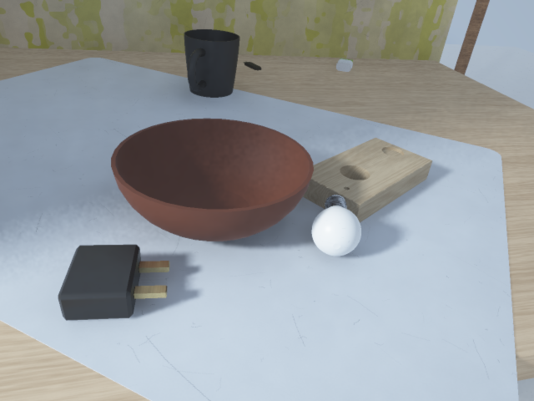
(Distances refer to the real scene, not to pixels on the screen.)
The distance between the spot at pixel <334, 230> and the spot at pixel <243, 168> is 12.2 cm.
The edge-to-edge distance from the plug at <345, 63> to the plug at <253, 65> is 13.9 cm.
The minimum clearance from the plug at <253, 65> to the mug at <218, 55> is 10.4 cm.
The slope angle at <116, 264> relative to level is 0°.
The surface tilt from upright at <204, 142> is 25°.
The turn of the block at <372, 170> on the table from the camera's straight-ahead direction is 42°.
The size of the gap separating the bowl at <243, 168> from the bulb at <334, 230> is 1.6 cm.
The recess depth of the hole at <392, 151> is 0.3 cm.
